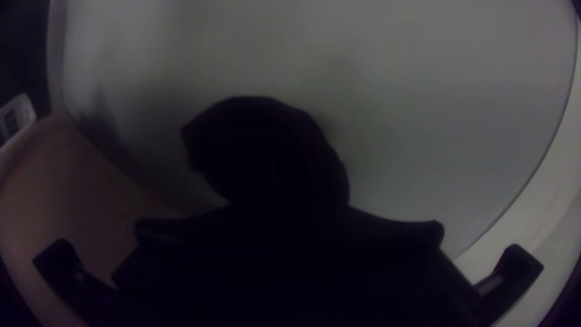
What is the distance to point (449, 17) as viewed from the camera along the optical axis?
22.1cm

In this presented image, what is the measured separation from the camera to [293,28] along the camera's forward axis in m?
0.295

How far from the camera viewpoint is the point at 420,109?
1.006 feet

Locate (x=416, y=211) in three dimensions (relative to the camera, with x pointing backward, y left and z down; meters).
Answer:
(-0.403, -0.295, 0.170)

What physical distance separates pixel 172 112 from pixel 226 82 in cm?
16.9

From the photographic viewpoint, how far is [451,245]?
1.439 feet

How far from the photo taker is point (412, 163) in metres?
0.355

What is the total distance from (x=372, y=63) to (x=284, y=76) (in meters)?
0.146

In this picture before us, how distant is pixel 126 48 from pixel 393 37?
1.940 feet

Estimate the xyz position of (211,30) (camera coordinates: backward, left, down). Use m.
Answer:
(-0.319, 0.143, -0.195)

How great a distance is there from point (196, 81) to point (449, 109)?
48.4cm

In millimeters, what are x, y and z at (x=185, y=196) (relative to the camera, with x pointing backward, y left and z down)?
(-513, 295, 161)

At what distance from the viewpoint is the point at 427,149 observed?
13.21 inches

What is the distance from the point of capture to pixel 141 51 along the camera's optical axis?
0.363 meters

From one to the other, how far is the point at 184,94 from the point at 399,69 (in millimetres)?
412

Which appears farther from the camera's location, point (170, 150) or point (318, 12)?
point (170, 150)

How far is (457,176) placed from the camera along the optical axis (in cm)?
34.2

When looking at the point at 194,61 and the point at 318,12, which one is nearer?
the point at 318,12

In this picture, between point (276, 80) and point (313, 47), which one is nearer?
point (313, 47)

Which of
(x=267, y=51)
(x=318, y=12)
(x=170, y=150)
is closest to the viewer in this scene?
(x=318, y=12)

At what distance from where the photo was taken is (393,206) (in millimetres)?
410

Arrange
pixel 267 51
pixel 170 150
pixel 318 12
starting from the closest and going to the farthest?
pixel 318 12
pixel 267 51
pixel 170 150

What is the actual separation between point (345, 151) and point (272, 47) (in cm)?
22.5
